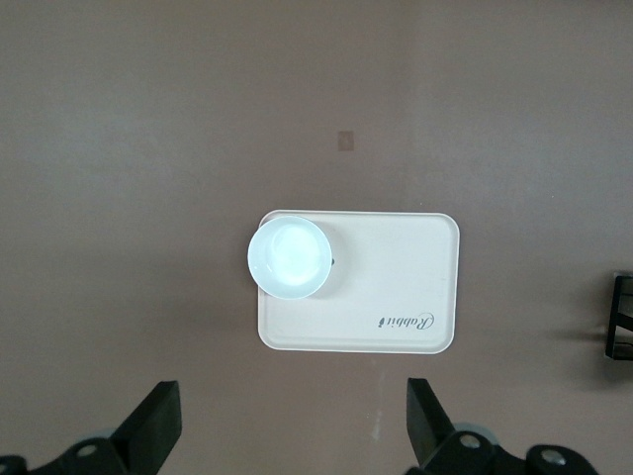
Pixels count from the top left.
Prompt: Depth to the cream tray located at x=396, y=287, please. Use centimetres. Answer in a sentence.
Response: The cream tray located at x=396, y=287 sits 59.8cm from the camera.

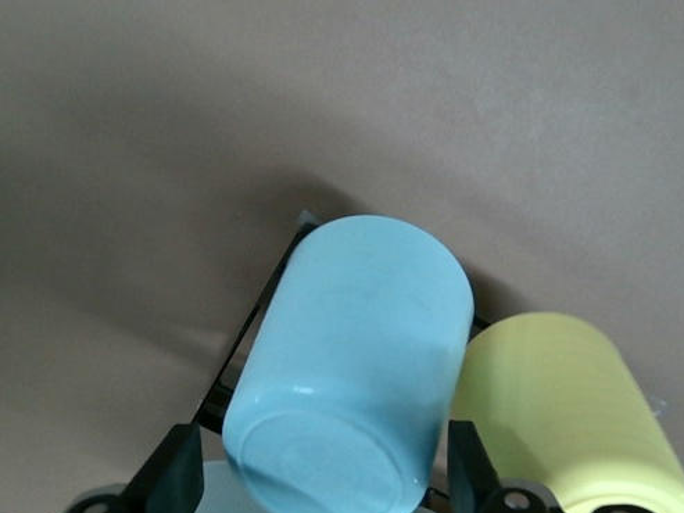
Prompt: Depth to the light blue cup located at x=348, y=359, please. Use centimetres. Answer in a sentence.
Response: The light blue cup located at x=348, y=359 sits 14.5cm from the camera.

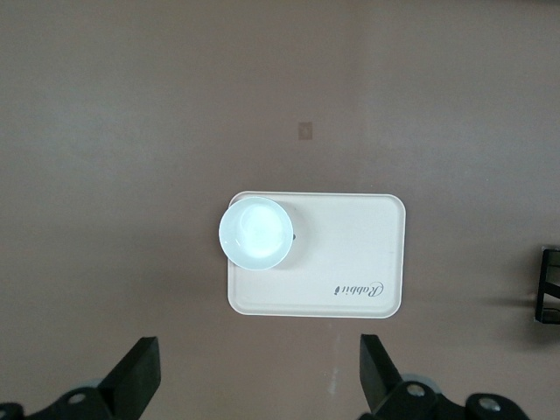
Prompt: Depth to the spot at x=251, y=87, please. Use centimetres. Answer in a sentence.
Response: The spot at x=251, y=87 sits 58.1cm from the camera.

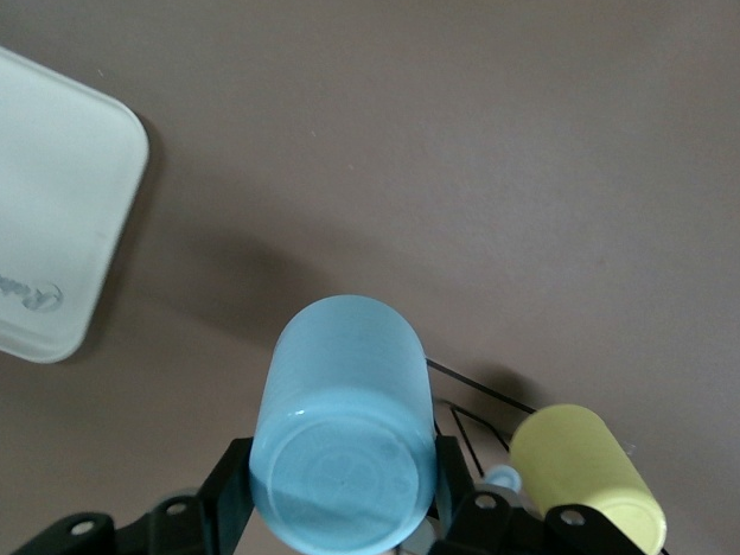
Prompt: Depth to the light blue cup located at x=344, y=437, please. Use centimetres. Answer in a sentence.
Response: The light blue cup located at x=344, y=437 sits 12.6cm from the camera.

